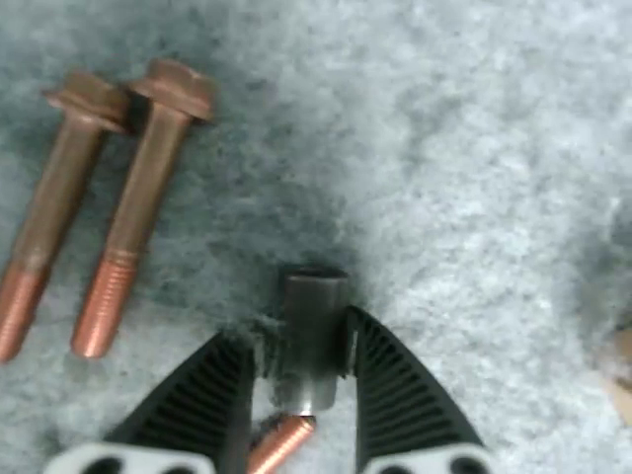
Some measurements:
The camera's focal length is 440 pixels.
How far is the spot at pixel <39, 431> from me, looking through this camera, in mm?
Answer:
~115 millimeters
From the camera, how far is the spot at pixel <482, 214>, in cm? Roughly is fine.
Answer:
~12 centimeters
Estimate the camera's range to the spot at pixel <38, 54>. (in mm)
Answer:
~104 millimeters
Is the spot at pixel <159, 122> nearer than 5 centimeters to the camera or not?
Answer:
no
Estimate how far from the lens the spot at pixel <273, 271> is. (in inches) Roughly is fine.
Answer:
~4 inches
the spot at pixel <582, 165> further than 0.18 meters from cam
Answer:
no
